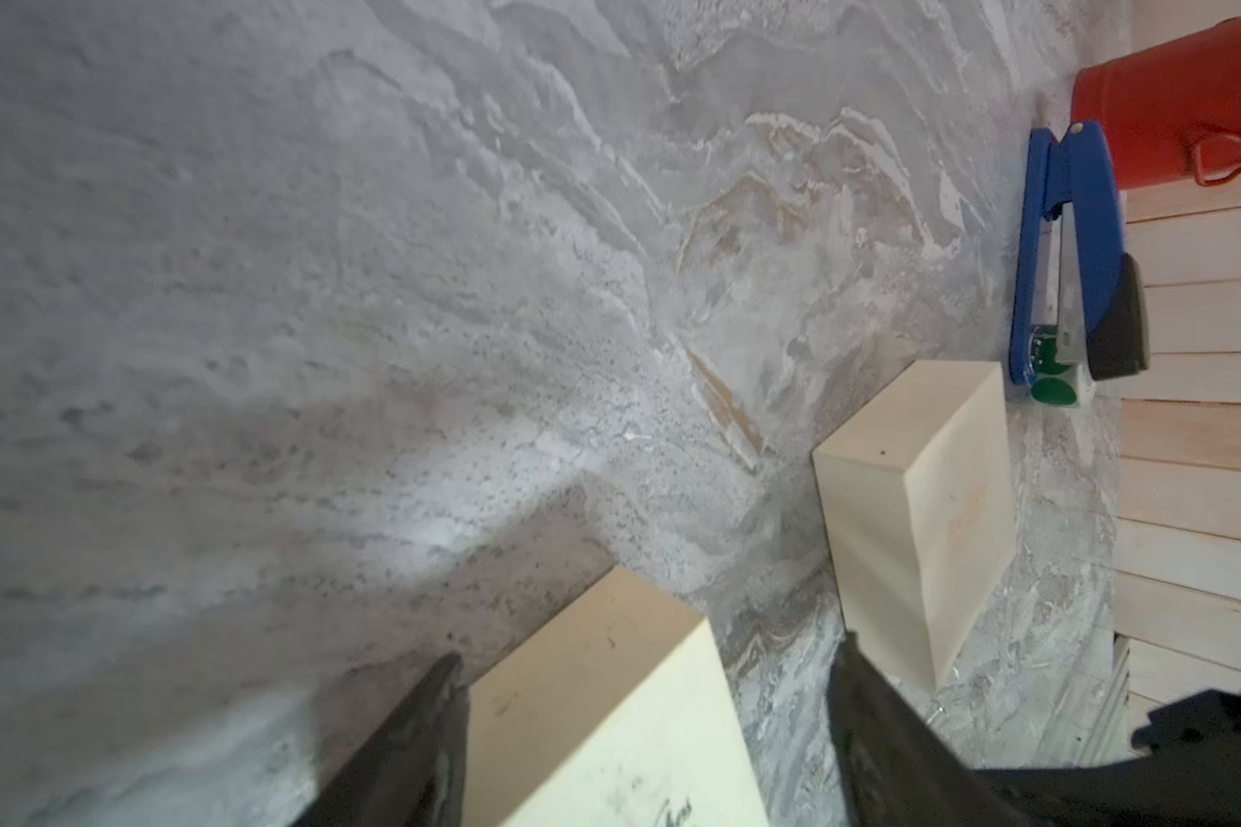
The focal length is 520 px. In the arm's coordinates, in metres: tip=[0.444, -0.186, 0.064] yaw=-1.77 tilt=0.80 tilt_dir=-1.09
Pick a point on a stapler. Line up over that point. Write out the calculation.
Stapler: pixel (1092, 339)
Spot straight below the gripper: (537, 589)
Offset right in the image ≈ 0.328 m
Offset up in the image ≈ 0.068 m
Image right, in the arm's axes = (cos(yaw), sin(yaw)) = (cos(-1.77), sin(-1.77)) = (-0.198, -0.980)
Image up, in the arm's axes = (-sin(yaw), cos(yaw)) = (0.980, -0.198)
Move = offset right × image right + offset up × image up = 0.328 × (-0.198, -0.980) + 0.068 × (0.980, -0.198) = (0.002, -0.335) m
Target = tip + move = (0.444, -0.186) + (0.002, -0.335) = (0.446, -0.521) m
Length of the move = √(0.002² + (-0.335)²) = 0.335 m
Already lined up (within 0.02 m)? 0.335 ≥ 0.02, so no
